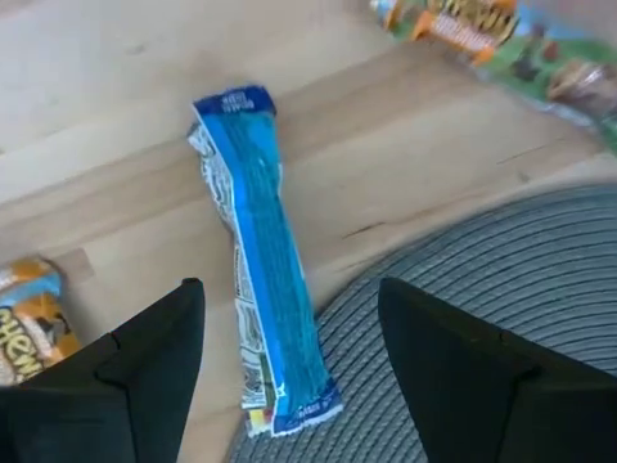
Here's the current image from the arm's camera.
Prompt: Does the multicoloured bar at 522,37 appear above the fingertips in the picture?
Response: Yes.

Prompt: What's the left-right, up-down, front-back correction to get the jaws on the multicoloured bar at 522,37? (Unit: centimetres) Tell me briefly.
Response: 8.1cm to the right, 6.7cm up and 6.5cm forward from the fingertips.

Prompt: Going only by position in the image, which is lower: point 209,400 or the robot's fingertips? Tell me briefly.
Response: In the image, point 209,400 appears lower than the robot's fingertips.

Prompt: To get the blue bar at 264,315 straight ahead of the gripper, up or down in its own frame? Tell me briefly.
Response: You'd move down.

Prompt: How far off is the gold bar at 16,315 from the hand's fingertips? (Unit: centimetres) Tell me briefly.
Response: 10.8cm in a straight line.

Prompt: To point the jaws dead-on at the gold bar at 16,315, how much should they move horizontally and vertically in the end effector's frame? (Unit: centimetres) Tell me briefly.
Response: It's 9.9cm to the left and 2.7cm down.

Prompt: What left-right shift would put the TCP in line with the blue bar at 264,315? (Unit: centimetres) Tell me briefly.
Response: Approximately 1.0cm to the left.

